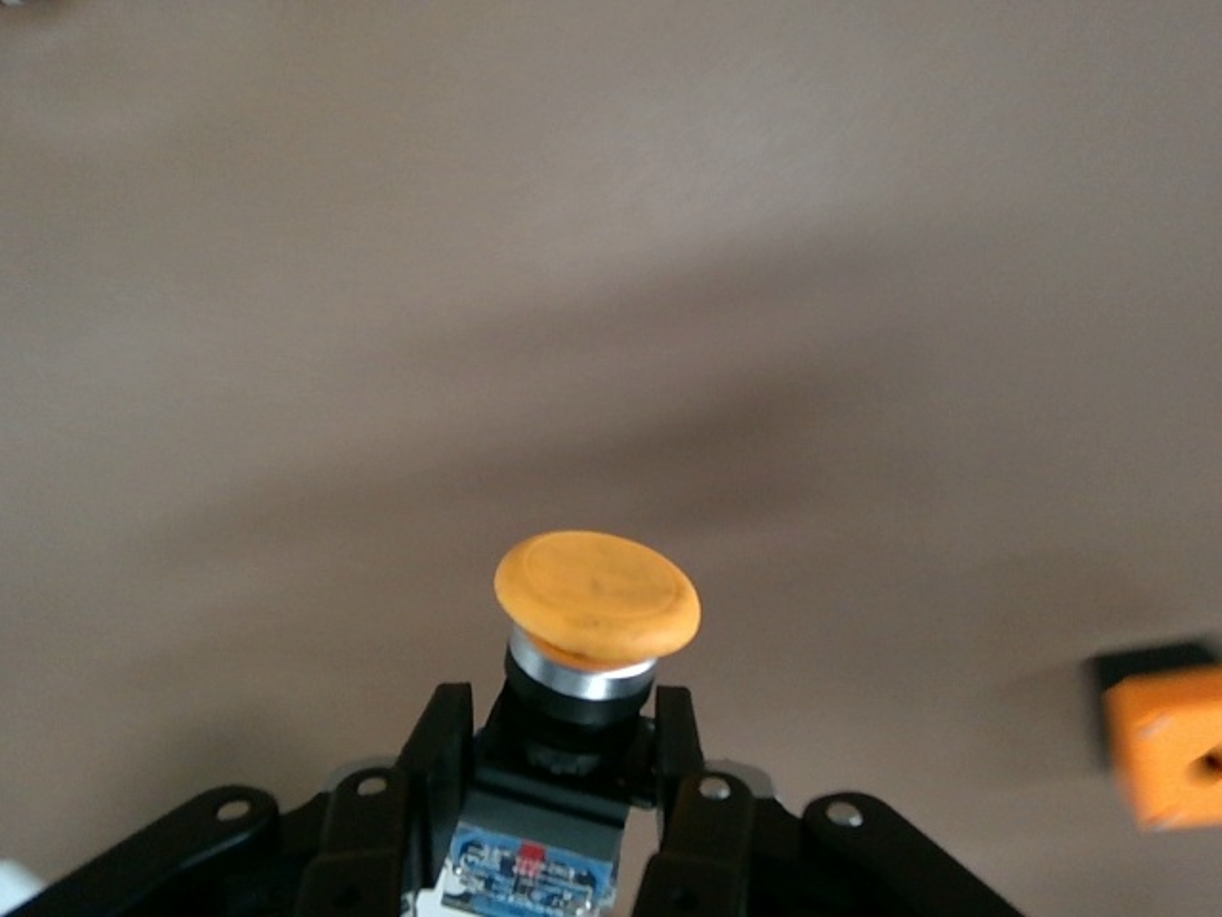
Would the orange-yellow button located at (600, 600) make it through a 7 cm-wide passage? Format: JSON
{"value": true}
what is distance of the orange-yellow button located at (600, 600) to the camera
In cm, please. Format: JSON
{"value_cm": 13.0}
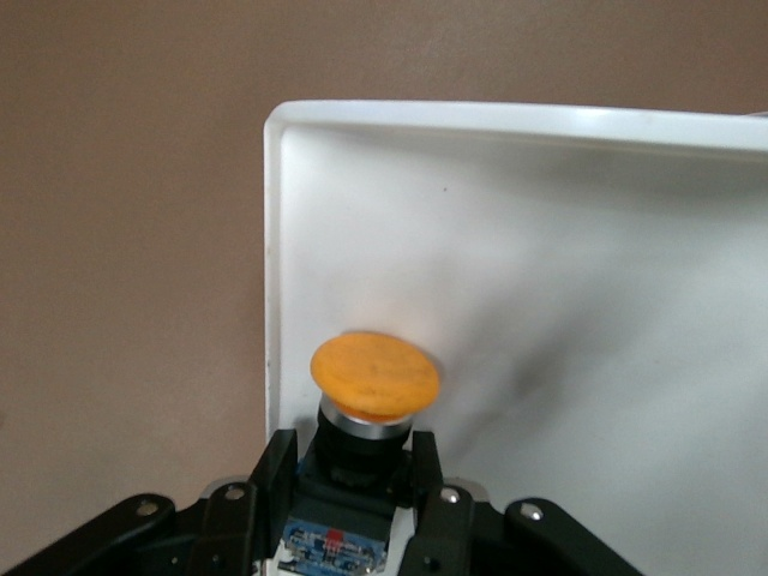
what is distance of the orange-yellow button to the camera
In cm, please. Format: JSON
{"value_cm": 12.4}
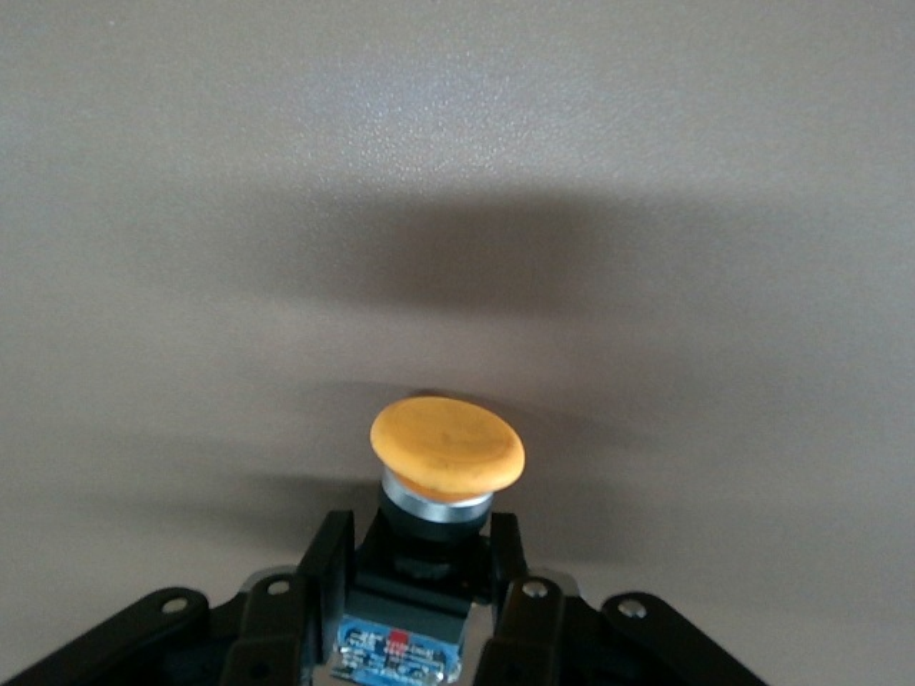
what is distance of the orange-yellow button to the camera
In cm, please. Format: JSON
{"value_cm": 13.1}
